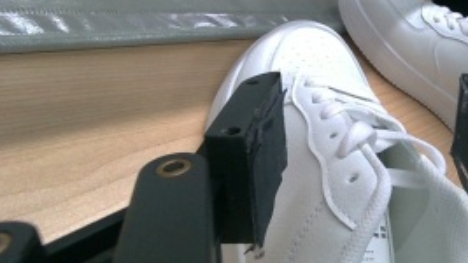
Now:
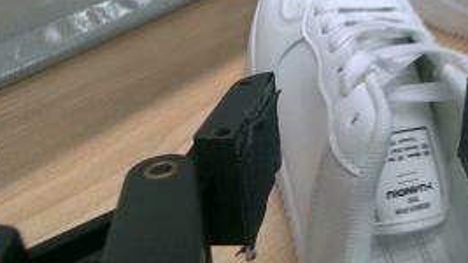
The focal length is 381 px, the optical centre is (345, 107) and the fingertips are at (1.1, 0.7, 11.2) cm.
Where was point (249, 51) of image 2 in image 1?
[216, 104]
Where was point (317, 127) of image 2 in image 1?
[304, 183]
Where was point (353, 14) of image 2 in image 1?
[340, 95]
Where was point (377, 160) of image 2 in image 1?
[377, 217]
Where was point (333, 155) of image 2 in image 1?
[327, 208]
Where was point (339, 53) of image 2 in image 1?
[331, 122]
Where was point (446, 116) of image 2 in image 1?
[406, 203]
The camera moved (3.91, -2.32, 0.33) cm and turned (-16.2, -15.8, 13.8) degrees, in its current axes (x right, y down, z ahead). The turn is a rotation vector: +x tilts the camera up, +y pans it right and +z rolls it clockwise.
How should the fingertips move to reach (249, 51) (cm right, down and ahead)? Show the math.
In image 1: (216, 104)
Lens distortion: small
Without the rotation = (216, 104) rotated by (16.2, 15.8, -13.8) degrees = (313, 15)
Parallax in x = 313 - 249 = 64 px
Pixels from centre = 313 - 345 = -32 px
Depth = (focal length * move right - pixels from centre * move ahead) / parallax = (381 * 3.91 - (-32) * 0.33) / 64 = (1489.71 - (-10.56)) / 64 = 1500.27 / 64 = 23.4 cm
Right of the camera = (x - centre x) * depth / focal length = (249 - 345) * 23.4 / 381 = -5.9 cm
Down from the camera = (y - centre y) * depth / focal length = (51 - 107) * 23.4 / 381 = -3.4 cm
Offset = (right, down, depth) - fingertips = (-5.9, -3.4, 23.4) - (1.1, 0.7, 11.2) = (-7.0, -4.1, 12.2) cm
Would the fingertips close on that exact spot? no
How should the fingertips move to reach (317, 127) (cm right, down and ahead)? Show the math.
In image 1: (304, 183)
Lens distortion: small
Without the rotation = (304, 183) rotated by (16.2, 15.8, -13.8) degrees = (416, 70)
Parallax in x = 416 - 317 = 99 px
Pixels from centre = 416 - 345 = 71 px
Depth = (focal length * move right - pixels from centre * move ahead) / parallax = (381 * 3.91 - 71 * 0.33) / 99 = (1489.71 - 23.43) / 99 = 1466.28 / 99 = 14.8 cm
Right of the camera = (x - centre x) * depth / focal length = (317 - 345) * 14.8 / 381 = -1.1 cm
Down from the camera = (y - centre y) * depth / focal length = (127 - 107) * 14.8 / 381 = 0.8 cm
Offset = (right, down, depth) - fingertips = (-1.1, 0.8, 14.8) - (1.1, 0.7, 11.2) = (-2.2, 0.1, 3.6) cm
Would the fingertips close on that exact spot? no
